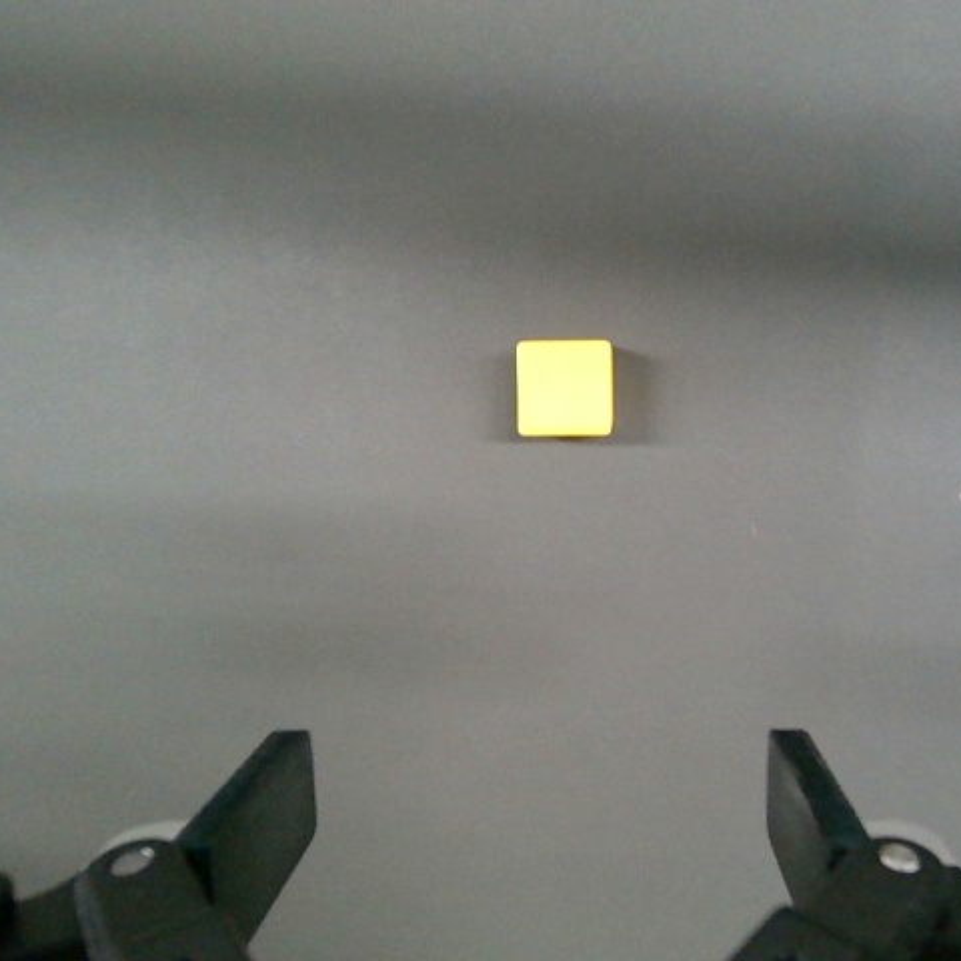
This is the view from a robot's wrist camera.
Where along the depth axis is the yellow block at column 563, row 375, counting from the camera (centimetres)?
42 cm
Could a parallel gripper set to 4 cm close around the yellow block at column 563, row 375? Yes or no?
no
